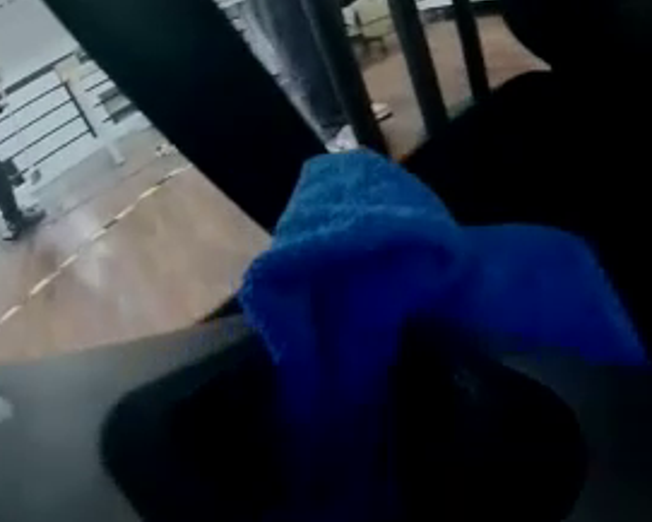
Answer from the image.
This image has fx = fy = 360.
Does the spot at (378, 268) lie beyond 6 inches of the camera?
no
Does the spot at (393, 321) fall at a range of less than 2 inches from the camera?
no
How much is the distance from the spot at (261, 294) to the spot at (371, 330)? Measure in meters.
about 0.029 meters
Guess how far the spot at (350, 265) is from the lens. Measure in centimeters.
about 8.7 centimeters
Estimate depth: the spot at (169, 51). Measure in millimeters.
about 123 millimeters
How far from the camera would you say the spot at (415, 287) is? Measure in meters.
about 0.092 meters
